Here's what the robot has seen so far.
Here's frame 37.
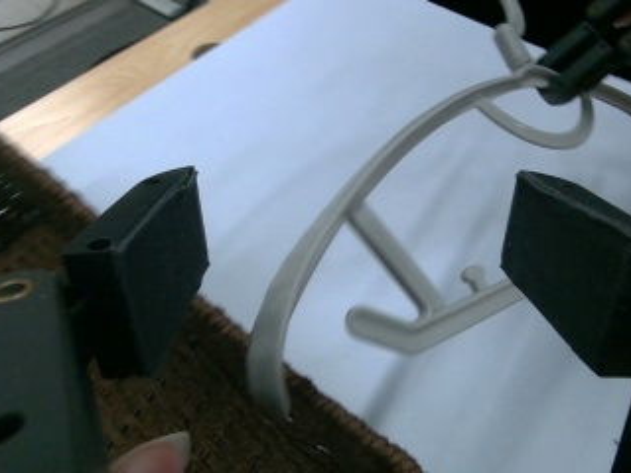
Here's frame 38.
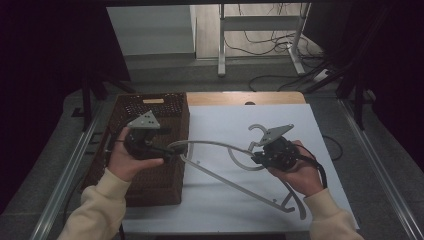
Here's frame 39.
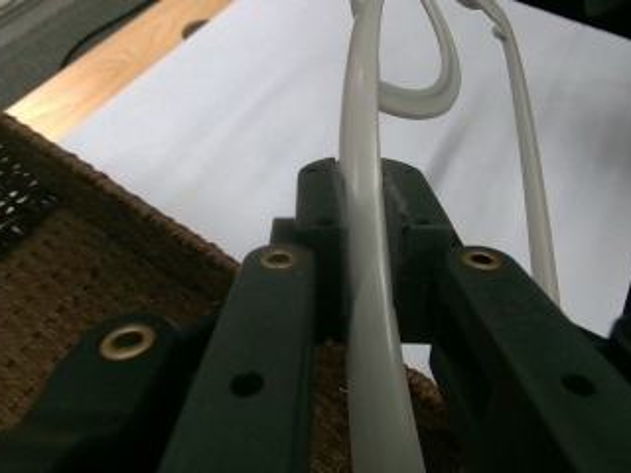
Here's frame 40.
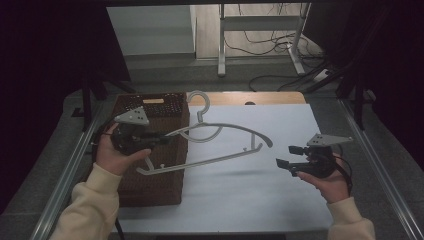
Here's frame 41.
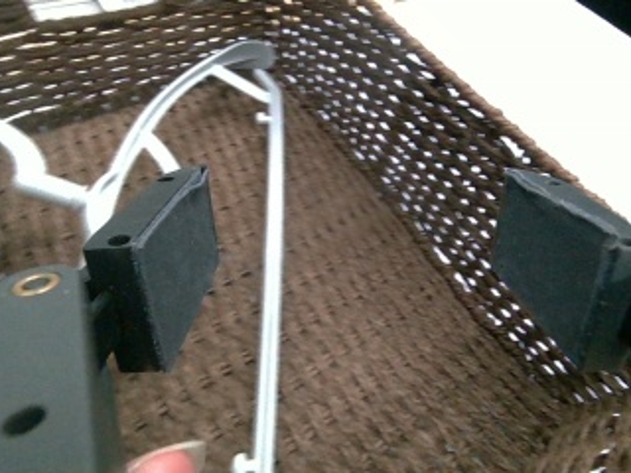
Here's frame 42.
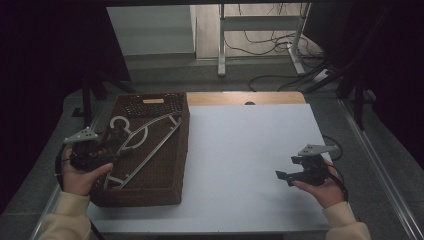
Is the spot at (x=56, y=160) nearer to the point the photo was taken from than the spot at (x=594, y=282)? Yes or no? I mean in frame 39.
yes

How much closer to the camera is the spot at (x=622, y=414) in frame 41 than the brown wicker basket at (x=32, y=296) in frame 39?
125 millimetres

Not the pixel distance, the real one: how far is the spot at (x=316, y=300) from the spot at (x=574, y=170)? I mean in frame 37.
292 millimetres

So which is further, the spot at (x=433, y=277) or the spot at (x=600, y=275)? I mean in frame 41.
the spot at (x=433, y=277)

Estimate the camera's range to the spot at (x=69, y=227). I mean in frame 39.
358 millimetres

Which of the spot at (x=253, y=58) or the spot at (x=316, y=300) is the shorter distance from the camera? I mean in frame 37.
the spot at (x=316, y=300)

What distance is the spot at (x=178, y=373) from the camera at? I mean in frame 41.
229 millimetres

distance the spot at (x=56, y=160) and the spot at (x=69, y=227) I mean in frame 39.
123 millimetres

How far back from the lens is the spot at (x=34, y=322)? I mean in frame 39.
319 millimetres

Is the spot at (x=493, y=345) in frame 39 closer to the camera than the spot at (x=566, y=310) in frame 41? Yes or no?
yes

